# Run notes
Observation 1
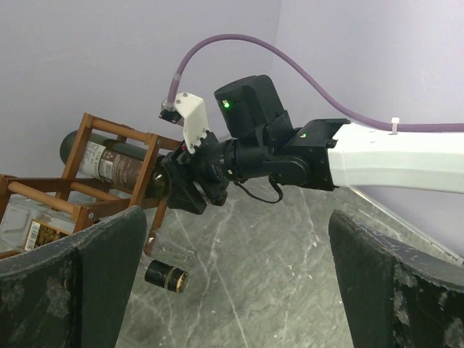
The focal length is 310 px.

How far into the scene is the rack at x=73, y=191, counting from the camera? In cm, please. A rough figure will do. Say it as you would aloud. Fifty-one centimetres.
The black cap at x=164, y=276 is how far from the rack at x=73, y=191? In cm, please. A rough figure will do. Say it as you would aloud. Twenty-two centimetres.
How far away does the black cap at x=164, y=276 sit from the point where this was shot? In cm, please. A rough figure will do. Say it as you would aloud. Forty centimetres.
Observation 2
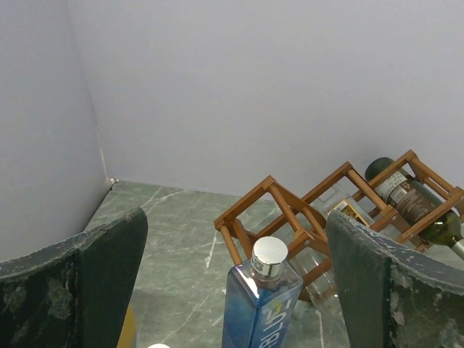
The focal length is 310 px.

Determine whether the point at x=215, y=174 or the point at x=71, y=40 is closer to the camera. The point at x=71, y=40.
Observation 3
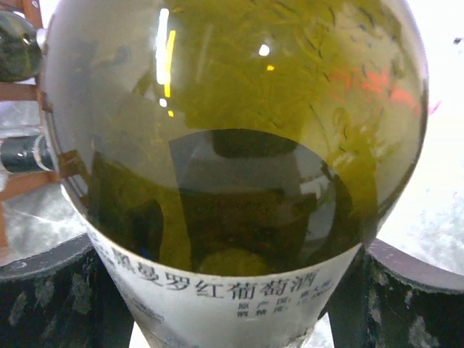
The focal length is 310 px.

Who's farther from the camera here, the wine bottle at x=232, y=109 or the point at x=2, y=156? The point at x=2, y=156.
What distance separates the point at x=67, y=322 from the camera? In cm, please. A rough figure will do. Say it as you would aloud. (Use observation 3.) Eight centimetres.
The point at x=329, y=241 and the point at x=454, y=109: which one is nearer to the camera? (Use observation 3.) The point at x=329, y=241.
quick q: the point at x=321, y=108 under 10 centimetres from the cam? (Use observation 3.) Yep.
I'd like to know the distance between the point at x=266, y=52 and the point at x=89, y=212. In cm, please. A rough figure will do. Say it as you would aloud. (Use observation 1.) Sixty-one centimetres.
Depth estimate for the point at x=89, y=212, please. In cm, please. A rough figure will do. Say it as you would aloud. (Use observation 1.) Thirty-eight centimetres.
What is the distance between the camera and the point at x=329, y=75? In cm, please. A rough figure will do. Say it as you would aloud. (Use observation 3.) Five centimetres.
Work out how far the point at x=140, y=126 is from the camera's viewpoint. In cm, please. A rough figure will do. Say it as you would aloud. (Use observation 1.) Sixty-eight centimetres.
